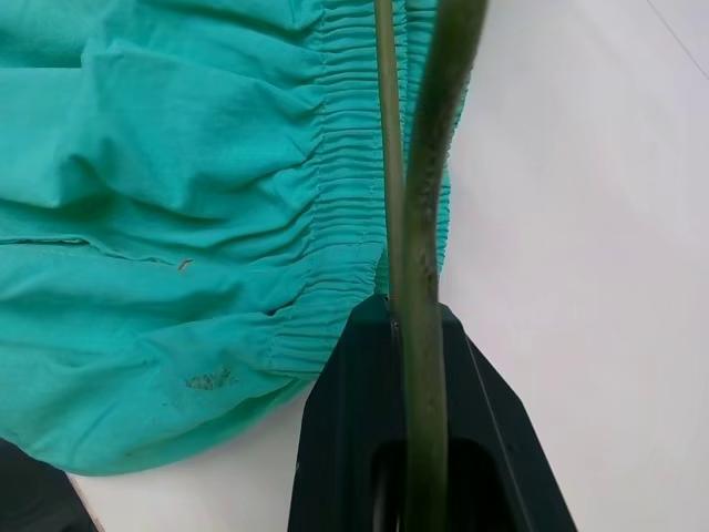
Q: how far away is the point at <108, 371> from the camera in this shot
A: 11.3 centimeters
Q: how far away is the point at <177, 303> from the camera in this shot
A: 11.3 centimeters
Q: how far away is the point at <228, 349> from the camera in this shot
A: 10.7 centimeters
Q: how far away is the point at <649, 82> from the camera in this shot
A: 25.1 centimeters
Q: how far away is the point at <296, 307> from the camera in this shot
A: 11.0 centimeters
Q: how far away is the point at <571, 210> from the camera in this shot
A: 20.9 centimeters
